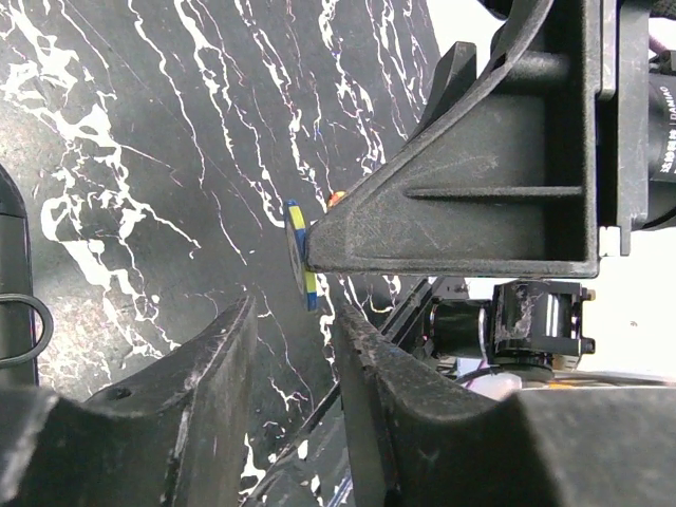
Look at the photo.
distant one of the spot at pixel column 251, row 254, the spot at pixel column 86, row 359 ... spot at pixel column 251, row 254
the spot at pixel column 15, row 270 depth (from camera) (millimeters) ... 174
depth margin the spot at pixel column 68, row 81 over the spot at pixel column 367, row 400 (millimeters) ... 134
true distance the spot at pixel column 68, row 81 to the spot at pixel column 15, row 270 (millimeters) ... 102
